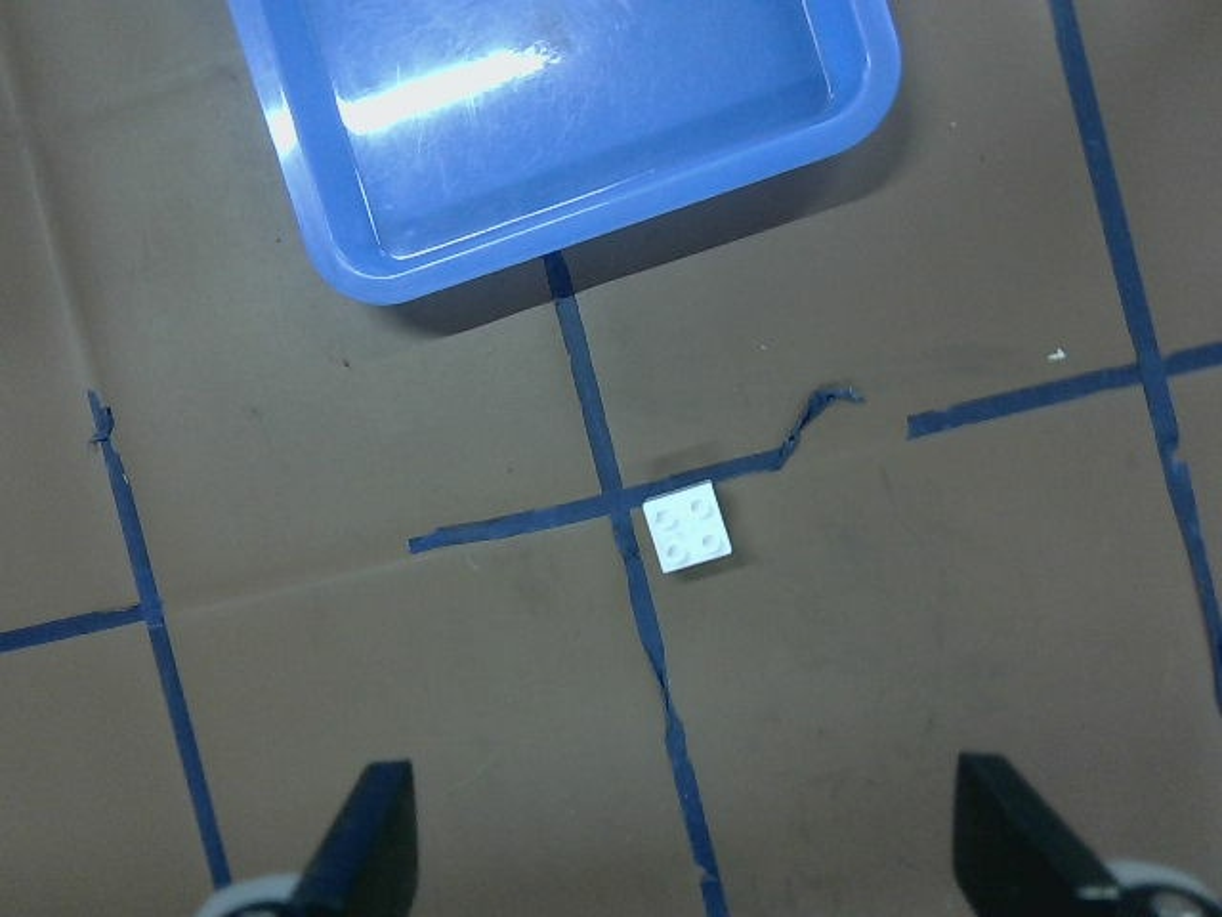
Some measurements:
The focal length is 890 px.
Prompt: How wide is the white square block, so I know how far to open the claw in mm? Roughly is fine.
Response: 32

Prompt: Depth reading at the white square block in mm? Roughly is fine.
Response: 389

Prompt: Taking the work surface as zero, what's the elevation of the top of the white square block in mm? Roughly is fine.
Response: 25

